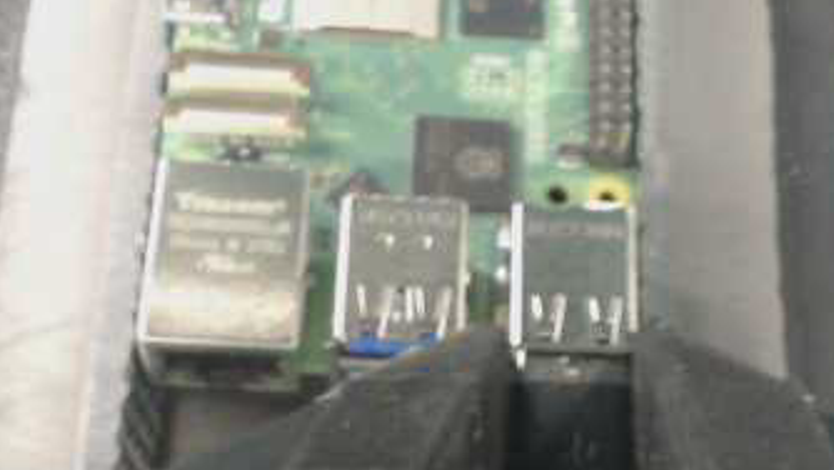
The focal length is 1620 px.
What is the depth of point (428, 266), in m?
0.18
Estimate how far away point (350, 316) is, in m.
0.17
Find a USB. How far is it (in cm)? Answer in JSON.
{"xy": [573, 443], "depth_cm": 16.8}
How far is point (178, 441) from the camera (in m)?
0.19
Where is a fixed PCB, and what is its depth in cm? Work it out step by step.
Pixel: (415, 33)
Edge pixels: (171, 65), (633, 75)
Size in the image = √((633 - 171)² + (75 - 65)²) = 462 px
Physical size ≈ 5.5 cm
Depth = focal length · physical size / size in the image = 1620 · 5.5 / 462 = 19.3 cm
